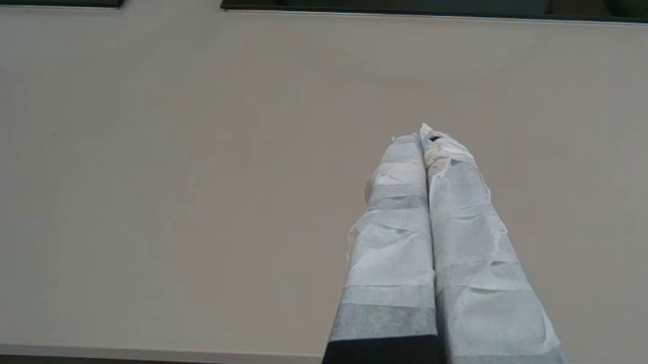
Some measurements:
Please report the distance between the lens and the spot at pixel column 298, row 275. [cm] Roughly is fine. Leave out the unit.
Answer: 25
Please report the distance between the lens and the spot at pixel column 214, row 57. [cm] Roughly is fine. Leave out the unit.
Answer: 36
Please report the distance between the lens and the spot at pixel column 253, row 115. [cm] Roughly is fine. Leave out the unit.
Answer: 32
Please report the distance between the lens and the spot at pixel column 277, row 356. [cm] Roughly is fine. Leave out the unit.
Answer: 23
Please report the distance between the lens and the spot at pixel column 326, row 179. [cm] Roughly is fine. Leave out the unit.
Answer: 29
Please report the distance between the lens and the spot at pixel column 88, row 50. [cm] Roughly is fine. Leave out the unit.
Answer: 38
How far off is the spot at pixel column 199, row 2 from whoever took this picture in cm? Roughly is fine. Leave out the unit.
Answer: 40
